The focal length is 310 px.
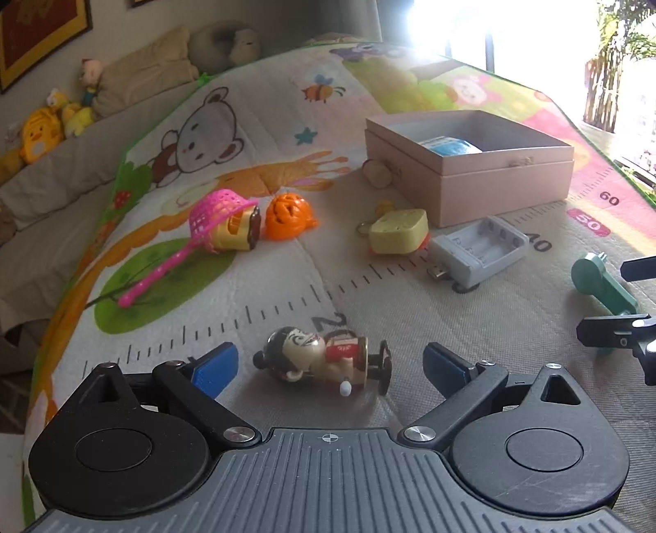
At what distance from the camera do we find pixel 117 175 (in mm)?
638

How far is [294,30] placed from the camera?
105.3 cm

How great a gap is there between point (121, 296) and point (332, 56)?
2.024ft

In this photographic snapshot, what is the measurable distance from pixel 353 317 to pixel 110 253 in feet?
1.111

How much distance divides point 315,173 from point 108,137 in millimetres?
1089

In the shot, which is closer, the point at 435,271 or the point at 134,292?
the point at 435,271

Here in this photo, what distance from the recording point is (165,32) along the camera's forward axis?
89.8cm

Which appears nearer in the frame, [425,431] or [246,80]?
[425,431]

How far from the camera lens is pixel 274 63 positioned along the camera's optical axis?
0.588 m

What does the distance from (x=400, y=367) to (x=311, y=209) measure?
206mm

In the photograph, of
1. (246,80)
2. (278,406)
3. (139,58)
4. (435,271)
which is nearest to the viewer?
(278,406)

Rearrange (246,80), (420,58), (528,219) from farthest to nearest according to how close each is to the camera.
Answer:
(246,80)
(420,58)
(528,219)

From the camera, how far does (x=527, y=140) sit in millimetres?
319

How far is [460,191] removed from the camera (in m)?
0.248

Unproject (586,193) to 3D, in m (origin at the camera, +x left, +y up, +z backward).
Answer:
(-0.348, 0.104, -0.294)

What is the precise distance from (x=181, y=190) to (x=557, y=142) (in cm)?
58.1

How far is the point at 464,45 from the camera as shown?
7.238 feet

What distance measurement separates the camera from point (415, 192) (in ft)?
0.963

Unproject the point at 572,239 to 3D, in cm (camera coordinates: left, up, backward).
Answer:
(-23.6, 3.0, -22.8)

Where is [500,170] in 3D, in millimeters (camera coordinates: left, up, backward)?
(-161, 93, -244)

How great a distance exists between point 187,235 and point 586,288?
1.283 ft

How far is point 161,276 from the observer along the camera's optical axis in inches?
9.82

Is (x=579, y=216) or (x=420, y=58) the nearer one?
(x=579, y=216)
